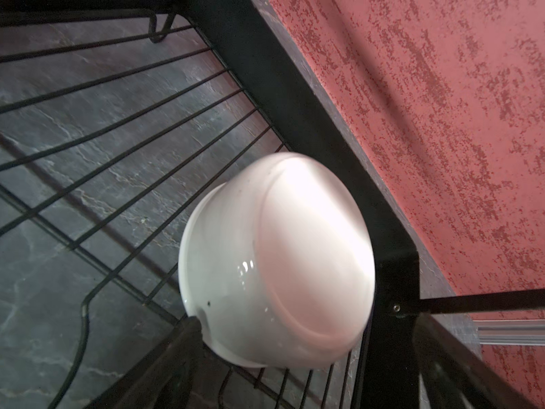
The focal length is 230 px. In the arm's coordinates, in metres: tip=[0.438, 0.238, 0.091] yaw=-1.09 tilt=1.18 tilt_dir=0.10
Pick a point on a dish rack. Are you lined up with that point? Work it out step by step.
Dish rack: at (42, 179)
Spot straight below the gripper: (229, 338)
Gap right in the picture ~ -0.107 m
Gap up in the picture ~ 0.055 m
Picture right, in the arm's axes = (cos(yaw), sin(yaw)) = (cos(-1.09), sin(-1.09)) = (0.462, -0.887)
Picture up, in the arm's axes = (-sin(yaw), cos(yaw)) = (0.887, 0.462)
Move = gap right * picture right + gap up * picture up = -0.107 * (0.462, -0.887) + 0.055 * (0.887, 0.462) = (-0.001, 0.120) m
Goal = tip + move = (0.438, 0.238) + (-0.001, 0.120) = (0.437, 0.358) m
Distance to move = sqrt((-0.001)**2 + 0.120**2) = 0.120 m
Lined up (within 0.02 m)? 0.120 >= 0.02, so no
